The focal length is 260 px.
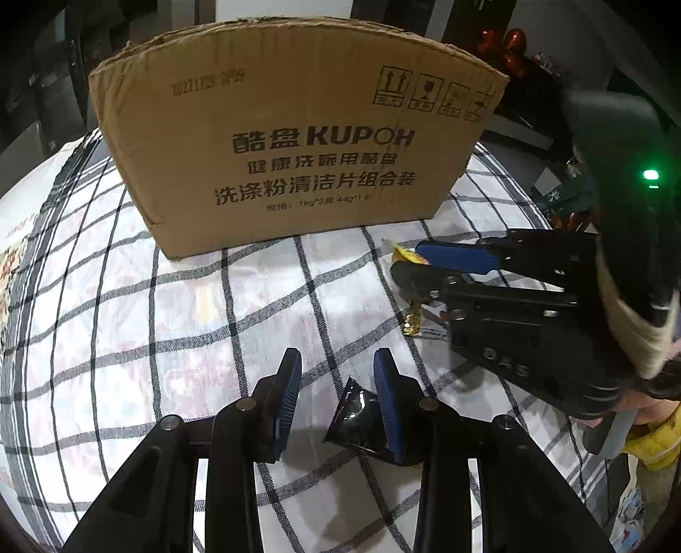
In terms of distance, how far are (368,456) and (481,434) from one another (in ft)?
0.284

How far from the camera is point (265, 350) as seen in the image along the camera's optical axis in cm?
15.4

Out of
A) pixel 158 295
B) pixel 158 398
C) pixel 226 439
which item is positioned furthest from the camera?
pixel 158 295

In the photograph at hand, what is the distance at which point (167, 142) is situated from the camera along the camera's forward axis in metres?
0.091

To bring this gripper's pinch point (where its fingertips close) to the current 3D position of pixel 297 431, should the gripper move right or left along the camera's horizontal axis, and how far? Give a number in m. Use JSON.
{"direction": "left", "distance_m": 0.023}

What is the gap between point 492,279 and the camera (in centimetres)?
20.8

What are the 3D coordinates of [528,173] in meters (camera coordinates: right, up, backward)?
(1.915, 1.157, -1.909)

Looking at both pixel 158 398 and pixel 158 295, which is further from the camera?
pixel 158 295

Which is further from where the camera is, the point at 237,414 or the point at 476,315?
the point at 476,315

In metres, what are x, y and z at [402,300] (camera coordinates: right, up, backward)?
(0.046, -0.008, -0.184)

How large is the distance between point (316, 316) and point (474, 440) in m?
0.123

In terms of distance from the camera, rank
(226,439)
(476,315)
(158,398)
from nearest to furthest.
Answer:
1. (226,439)
2. (476,315)
3. (158,398)

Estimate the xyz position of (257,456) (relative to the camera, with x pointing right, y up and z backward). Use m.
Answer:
(-0.025, -0.053, -0.068)

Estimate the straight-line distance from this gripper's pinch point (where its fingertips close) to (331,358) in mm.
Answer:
28

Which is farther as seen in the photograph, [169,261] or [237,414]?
[169,261]

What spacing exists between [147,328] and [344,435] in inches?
5.79

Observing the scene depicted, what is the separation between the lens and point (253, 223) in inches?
6.62

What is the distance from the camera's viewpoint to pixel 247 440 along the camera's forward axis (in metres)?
0.066

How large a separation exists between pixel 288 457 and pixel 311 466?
0.014 meters

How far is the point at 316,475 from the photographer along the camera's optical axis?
4.80 inches

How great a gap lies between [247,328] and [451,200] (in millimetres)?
235

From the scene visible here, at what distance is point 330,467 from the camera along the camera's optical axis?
0.411 ft

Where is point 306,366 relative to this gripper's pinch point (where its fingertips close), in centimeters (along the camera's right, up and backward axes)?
(-1.8, -1.2, -2.3)

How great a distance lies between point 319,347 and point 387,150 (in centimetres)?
12.9

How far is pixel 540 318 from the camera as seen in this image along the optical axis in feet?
0.261

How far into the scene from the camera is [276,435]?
72 millimetres

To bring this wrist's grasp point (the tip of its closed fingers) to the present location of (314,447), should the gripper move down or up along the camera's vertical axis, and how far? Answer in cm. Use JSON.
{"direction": "down", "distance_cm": 5.6}
